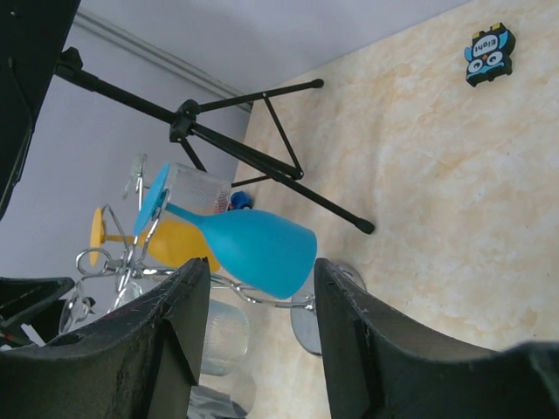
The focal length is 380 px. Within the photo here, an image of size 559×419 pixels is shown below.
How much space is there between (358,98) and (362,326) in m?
0.64

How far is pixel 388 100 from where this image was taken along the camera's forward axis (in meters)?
0.61

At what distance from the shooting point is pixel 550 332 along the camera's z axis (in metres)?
0.36

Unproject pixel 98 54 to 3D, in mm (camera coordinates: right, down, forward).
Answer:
(-396, -339, 810)

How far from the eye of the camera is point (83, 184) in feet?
2.60

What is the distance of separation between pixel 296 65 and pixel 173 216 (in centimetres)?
57.2

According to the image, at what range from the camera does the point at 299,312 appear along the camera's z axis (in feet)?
1.99

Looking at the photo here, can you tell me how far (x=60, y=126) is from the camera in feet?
2.52

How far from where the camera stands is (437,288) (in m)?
0.46

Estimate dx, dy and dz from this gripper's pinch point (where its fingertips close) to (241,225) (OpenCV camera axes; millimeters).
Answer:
(-29, -6, 215)

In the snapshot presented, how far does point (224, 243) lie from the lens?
0.36 meters

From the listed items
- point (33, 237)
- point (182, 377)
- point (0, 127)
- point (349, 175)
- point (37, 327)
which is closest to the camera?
point (182, 377)

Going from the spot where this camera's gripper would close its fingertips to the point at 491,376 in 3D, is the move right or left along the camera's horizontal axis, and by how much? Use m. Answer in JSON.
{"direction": "right", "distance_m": 0.029}

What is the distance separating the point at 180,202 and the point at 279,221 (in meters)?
0.10

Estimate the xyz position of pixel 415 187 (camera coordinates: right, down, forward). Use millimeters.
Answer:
(188, -31, 529)

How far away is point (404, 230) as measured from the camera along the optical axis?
52.3 centimetres

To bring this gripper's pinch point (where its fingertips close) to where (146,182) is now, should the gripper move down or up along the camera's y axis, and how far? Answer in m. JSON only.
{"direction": "up", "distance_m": 0.050}

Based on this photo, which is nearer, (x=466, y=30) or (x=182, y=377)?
(x=182, y=377)

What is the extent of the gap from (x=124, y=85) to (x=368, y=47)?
535 mm

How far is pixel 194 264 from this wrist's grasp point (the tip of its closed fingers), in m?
0.03

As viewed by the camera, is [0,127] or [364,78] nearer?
[0,127]

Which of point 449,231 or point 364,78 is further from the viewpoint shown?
point 364,78

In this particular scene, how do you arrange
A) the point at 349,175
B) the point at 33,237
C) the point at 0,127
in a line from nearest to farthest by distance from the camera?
the point at 0,127 < the point at 349,175 < the point at 33,237

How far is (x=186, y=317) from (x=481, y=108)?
19.70 inches

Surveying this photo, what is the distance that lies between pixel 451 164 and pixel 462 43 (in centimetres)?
18.3

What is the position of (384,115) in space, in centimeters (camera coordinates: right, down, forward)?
(16.9, -15.1, 61.2)

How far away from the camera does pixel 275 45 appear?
76.5cm
